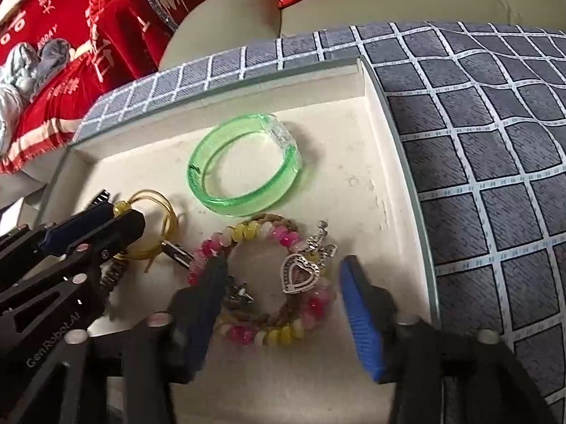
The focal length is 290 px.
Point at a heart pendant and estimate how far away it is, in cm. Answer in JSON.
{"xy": [295, 261], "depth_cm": 13.2}
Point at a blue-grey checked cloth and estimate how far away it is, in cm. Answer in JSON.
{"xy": [502, 199], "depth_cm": 13.0}
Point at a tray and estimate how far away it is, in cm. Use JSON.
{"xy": [305, 398], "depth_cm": 10.9}
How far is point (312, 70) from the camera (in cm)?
18.3
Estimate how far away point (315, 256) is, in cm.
13.1
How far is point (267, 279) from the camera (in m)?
0.144
